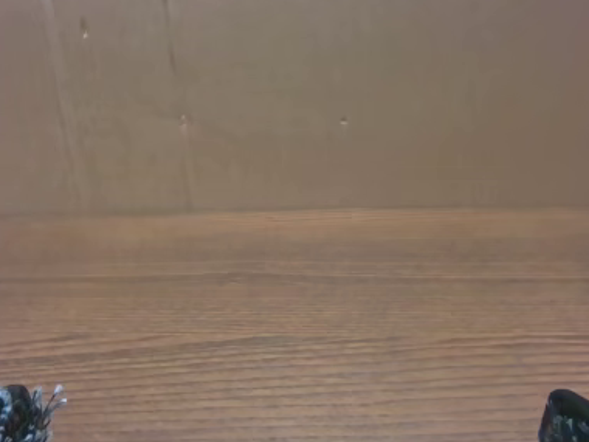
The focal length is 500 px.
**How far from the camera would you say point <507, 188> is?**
61.3 cm

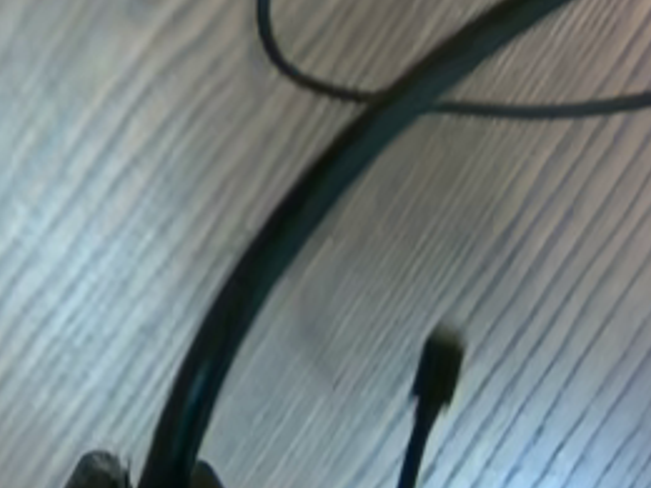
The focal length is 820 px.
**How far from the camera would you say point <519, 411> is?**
33.8 cm

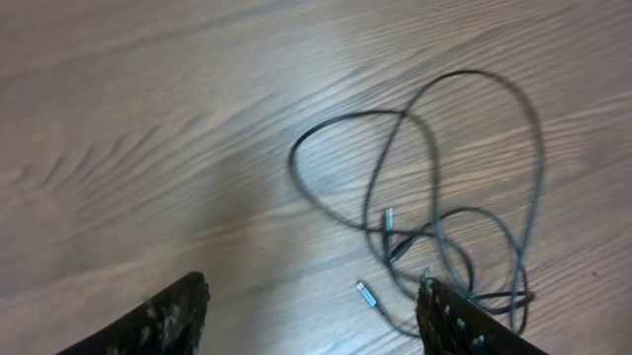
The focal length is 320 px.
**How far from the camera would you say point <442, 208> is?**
36.6 cm

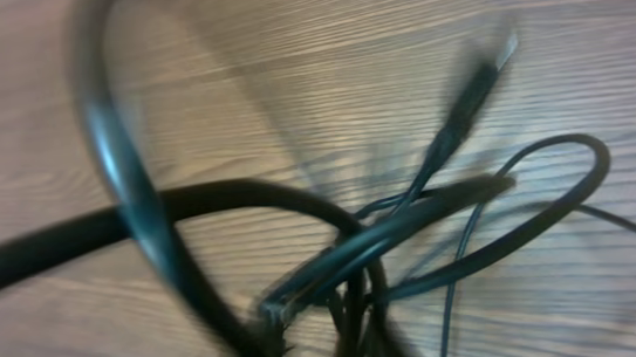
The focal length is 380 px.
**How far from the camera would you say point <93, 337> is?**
39.1 cm

